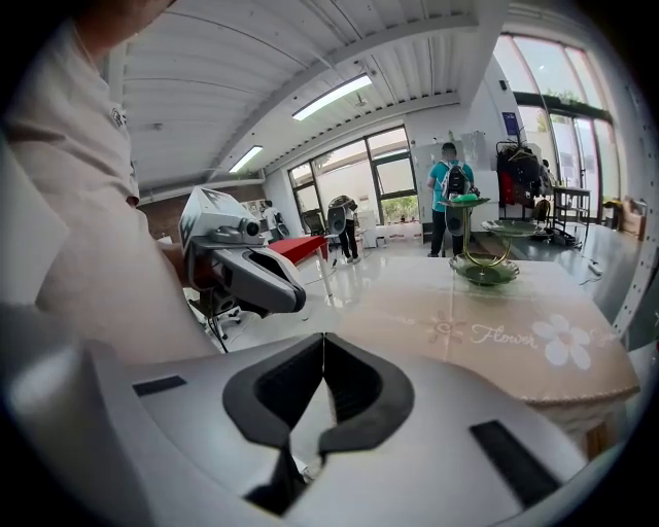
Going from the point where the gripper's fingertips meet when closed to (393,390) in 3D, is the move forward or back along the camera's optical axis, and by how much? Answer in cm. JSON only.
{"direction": "back", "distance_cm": 5.8}

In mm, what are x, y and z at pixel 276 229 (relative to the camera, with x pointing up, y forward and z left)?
(875, 4347, 1469)

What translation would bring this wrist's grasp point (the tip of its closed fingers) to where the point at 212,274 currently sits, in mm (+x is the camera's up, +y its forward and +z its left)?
(36, 43, 120)

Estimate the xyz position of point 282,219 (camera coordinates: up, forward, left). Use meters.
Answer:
(1.203, 4.573, 1.358)

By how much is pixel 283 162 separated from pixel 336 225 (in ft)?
10.29

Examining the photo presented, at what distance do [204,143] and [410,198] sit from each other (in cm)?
434.5

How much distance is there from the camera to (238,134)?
7.139 ft

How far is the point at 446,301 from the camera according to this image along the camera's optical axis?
0.38m

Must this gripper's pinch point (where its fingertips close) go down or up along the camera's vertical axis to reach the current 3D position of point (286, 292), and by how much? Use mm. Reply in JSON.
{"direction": "up", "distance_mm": 23}

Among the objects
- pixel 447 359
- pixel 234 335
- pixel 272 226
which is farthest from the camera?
pixel 272 226

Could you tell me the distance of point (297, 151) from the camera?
3.80 m

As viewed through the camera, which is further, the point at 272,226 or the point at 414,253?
the point at 272,226

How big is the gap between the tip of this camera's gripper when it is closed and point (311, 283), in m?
2.38

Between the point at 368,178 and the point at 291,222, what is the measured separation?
8.740ft

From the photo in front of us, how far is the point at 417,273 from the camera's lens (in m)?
0.57

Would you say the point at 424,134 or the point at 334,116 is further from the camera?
the point at 334,116

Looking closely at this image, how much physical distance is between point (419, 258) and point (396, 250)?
242.9 centimetres

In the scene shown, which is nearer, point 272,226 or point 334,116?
point 334,116

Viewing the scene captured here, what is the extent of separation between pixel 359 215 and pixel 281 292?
351.3 cm

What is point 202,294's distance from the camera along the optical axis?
16.9 cm

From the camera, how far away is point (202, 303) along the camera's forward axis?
17.2 centimetres

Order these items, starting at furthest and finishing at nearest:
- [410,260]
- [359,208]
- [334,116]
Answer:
[359,208], [334,116], [410,260]

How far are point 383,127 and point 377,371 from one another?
414.4 cm

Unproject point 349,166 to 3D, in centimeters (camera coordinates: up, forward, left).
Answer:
(235.6, 358.8, -56.3)

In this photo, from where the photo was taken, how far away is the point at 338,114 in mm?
2514

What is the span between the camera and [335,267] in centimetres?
291.7

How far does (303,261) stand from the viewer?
162.7 centimetres
